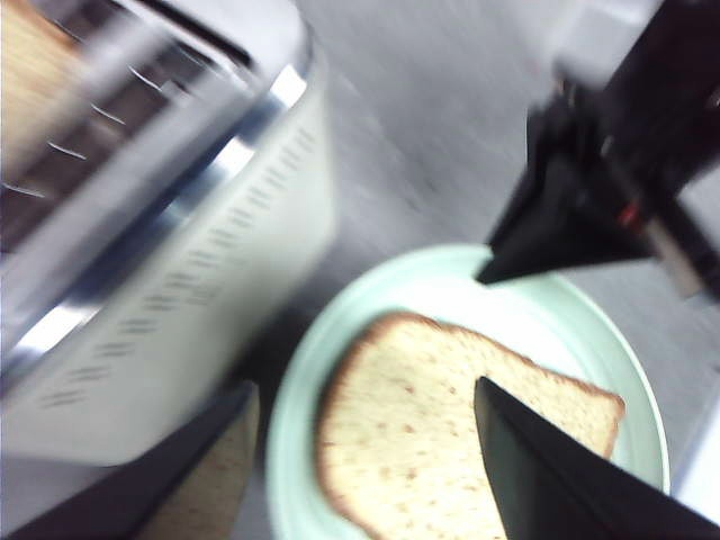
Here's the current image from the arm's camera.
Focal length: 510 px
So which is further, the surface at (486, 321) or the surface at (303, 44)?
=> the surface at (486, 321)
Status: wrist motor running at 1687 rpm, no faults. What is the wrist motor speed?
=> The wrist motor is running at 1687 rpm.
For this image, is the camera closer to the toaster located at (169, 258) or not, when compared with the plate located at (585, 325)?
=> yes
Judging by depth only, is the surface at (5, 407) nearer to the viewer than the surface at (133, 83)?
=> yes
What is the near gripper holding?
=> Nothing clearly held
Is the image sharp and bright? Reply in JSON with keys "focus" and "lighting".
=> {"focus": "soft, with blurry areas", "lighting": "bright"}
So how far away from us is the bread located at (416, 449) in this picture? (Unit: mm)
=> 238 mm
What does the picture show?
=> A slice of bread lies on a pale green plate beside a white and silver toaster, with black gripper fingers in the foreground and another dark gripper-like object at the upper right.
